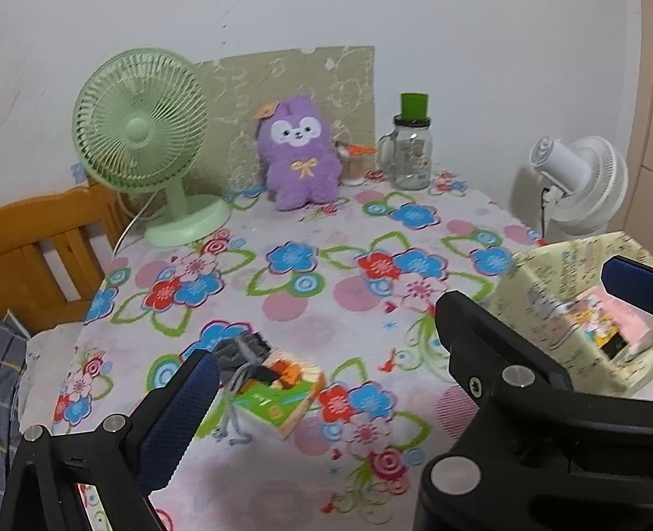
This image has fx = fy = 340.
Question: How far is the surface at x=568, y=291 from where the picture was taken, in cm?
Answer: 31.0 cm

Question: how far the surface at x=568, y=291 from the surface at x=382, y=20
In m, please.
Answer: 0.624 m

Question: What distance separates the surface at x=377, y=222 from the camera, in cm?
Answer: 54.2 cm

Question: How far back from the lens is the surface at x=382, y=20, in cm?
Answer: 56.0 cm

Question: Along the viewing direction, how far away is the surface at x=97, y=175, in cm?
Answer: 41.3 cm

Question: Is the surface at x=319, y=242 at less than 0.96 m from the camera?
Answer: yes

